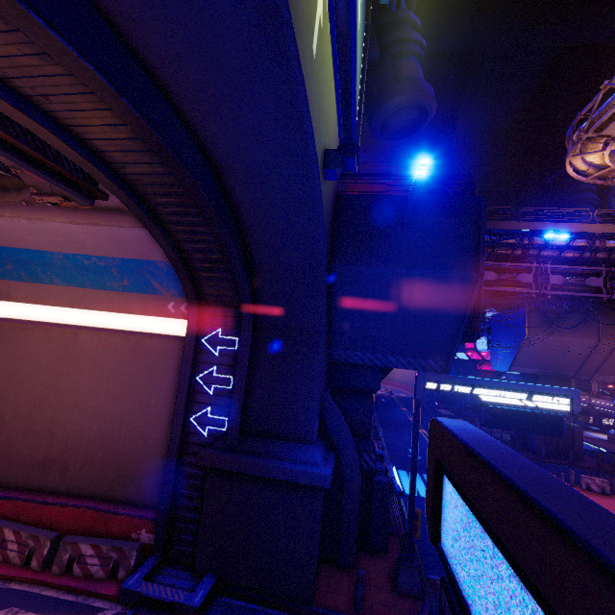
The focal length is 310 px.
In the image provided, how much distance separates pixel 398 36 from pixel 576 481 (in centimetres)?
3099

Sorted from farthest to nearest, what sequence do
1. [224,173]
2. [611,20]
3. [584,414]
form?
[611,20] → [584,414] → [224,173]

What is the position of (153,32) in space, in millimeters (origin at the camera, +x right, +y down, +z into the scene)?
(-2196, -3920, 4379)

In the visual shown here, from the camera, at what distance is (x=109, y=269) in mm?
11625

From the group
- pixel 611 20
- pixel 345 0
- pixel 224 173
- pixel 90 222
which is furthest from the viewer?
pixel 611 20

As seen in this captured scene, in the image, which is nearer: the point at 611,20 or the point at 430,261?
the point at 430,261

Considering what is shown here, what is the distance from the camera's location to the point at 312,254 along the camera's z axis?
376 inches

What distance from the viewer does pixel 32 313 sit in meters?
12.9

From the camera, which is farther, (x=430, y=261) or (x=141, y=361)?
(x=141, y=361)

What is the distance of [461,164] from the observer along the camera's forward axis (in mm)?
78562

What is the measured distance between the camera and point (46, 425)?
12.1 metres

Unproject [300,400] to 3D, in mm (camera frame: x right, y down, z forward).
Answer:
(-250, 3221, 10680)

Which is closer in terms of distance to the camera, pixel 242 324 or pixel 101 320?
pixel 242 324

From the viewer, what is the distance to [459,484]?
1.79 metres

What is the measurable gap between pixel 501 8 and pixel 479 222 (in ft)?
241

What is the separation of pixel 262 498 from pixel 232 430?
93.1 inches

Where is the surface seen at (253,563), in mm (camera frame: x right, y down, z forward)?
(-1723, 8126, 9758)

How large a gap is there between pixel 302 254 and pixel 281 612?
10.8 metres

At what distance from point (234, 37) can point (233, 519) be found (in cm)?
1222

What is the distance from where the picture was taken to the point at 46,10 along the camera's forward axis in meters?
3.48

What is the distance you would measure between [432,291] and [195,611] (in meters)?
12.0

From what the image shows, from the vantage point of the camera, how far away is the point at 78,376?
1230cm

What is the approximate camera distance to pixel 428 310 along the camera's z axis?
37.0 feet
